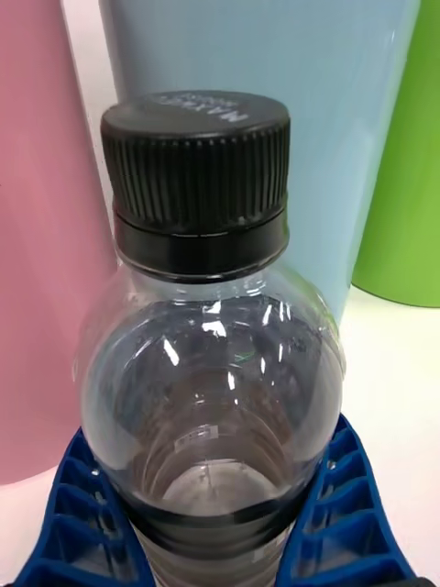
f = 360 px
In the real scene, point (169, 7) and point (133, 15) are separated by 0.02 m, point to point.
In terms of distance to the camera, between point (93, 160) and point (368, 355) the larger belongs to point (368, 355).
From the lens, point (133, 15) is about 0.15 m away.
